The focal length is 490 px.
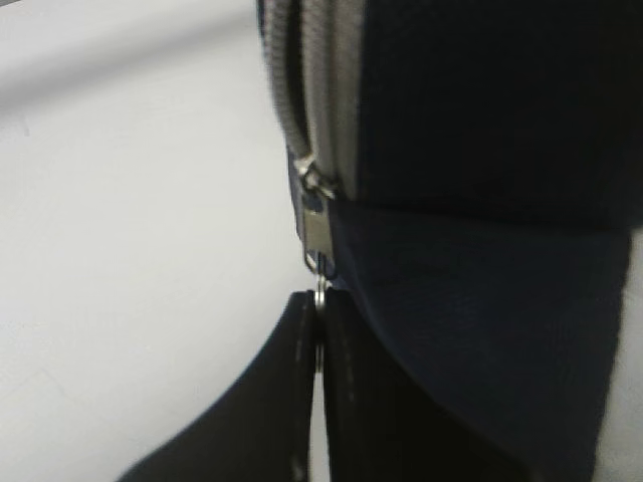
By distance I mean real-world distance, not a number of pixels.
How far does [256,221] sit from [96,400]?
0.336 ft

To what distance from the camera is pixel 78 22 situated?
50.3 cm

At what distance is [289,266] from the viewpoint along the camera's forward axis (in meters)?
0.22

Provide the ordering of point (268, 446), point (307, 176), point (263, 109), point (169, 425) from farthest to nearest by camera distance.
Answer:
point (263, 109), point (169, 425), point (307, 176), point (268, 446)

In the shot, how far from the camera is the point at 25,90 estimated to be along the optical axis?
39.6cm

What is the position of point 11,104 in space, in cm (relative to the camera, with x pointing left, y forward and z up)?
(23.8, 37.9, 9.0)

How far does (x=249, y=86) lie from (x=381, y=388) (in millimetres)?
304

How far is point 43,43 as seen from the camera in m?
0.47

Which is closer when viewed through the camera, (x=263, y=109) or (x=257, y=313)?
(x=257, y=313)

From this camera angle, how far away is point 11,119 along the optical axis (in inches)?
14.19

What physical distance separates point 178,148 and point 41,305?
0.399 feet

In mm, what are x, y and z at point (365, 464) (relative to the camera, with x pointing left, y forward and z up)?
(-5, 58, -28)

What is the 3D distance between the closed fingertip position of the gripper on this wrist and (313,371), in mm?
27

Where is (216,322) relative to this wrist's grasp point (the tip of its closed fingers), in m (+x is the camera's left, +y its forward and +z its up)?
(0.043, 0.080, -0.015)

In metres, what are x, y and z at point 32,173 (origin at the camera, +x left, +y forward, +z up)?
(0.178, 0.304, 0.030)

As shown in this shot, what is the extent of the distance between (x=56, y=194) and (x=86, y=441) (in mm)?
162

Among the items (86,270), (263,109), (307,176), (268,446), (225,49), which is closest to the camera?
(268,446)

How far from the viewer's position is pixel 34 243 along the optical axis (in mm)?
255

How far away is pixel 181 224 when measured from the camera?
0.25 meters

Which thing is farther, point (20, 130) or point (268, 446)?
point (20, 130)

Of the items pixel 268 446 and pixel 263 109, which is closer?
pixel 268 446

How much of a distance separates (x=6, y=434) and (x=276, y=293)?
10.9 cm

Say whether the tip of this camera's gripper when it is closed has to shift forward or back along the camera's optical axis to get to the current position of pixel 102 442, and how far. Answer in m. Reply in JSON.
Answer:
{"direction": "forward", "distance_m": 0.049}

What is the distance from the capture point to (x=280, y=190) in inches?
10.18

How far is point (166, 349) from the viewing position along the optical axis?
195 mm

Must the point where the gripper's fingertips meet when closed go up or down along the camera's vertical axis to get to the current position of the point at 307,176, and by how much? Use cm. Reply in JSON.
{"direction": "up", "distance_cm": 3.4}

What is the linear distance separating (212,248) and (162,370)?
0.06 meters
